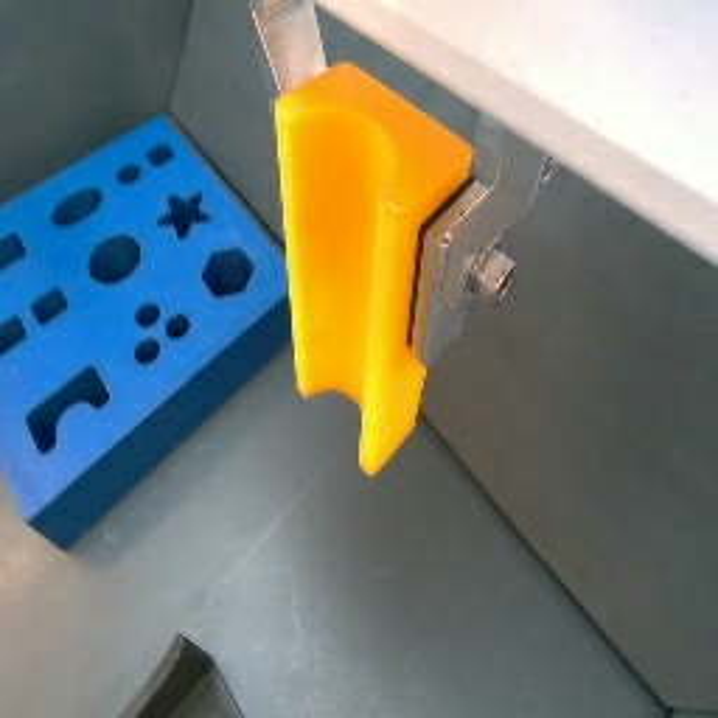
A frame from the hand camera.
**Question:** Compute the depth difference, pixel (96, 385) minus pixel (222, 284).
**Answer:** -6.0 cm

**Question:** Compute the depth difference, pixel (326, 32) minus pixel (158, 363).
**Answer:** 7.4 cm

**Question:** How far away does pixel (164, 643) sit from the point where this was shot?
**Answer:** 29.4 cm

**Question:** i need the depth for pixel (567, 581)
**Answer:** 30.9 cm

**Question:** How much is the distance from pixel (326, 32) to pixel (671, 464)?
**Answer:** 37.8 cm

